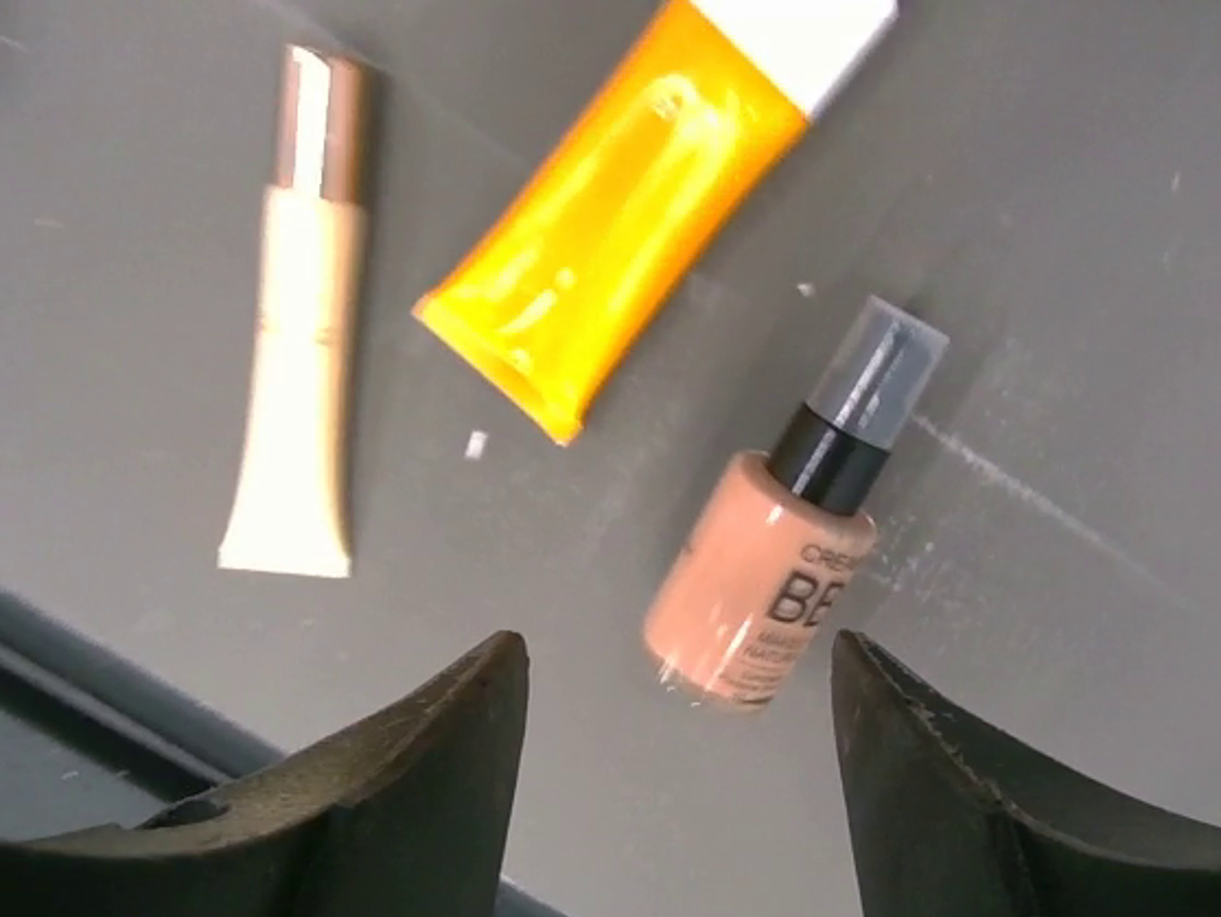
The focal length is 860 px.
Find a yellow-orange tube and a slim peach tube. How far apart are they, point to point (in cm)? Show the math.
Yellow-orange tube: at (624, 209), depth ~ 18.0 cm
Slim peach tube: at (296, 329), depth ~ 19.9 cm
Gap across the image ~ 8.1 cm
Depth gap = 19.9 - 18.0 = 1.9 cm
Distance = sqrt(gap across the image**2 + depth gap**2) = sqrt(8.1**2 + 1.9**2) = 8.3 cm
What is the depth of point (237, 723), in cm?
25.7
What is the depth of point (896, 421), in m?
0.183
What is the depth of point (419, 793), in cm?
8.8
